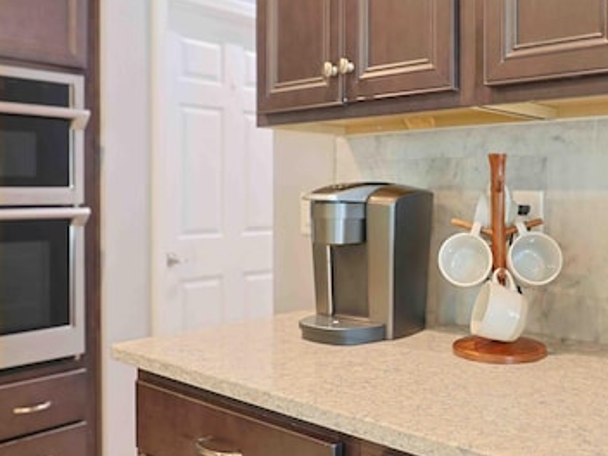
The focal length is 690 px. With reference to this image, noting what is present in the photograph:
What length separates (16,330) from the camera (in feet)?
8.58

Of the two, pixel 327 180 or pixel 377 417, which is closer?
pixel 377 417

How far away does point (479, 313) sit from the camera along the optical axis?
1.38 metres

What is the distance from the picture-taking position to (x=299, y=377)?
125 cm

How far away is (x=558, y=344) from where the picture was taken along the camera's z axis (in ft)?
4.81

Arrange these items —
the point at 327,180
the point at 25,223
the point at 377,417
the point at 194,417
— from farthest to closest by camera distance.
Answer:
the point at 25,223 > the point at 327,180 > the point at 194,417 > the point at 377,417

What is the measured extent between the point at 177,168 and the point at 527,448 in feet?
8.14

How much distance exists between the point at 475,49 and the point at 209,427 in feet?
2.89

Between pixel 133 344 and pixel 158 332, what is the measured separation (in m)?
1.56

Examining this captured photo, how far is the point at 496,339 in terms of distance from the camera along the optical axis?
1.35 meters

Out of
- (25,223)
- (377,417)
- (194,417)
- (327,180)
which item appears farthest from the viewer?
(25,223)

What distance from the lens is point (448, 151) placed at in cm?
174

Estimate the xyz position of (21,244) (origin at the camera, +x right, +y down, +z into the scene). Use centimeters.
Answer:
(-104, 6, 261)

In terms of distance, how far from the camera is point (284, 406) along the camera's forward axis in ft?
3.76

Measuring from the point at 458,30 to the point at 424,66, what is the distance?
0.10m

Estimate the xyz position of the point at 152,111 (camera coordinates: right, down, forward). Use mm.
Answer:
(-641, -495, 3017)

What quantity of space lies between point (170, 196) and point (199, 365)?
1.83 meters

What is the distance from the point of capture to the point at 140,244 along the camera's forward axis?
2.99m

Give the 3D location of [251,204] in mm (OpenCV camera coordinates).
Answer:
(-265, -117, 3557)

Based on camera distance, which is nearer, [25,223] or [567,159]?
[567,159]

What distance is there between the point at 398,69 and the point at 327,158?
0.61 meters

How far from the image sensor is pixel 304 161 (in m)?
2.07

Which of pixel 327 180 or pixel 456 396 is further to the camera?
pixel 327 180
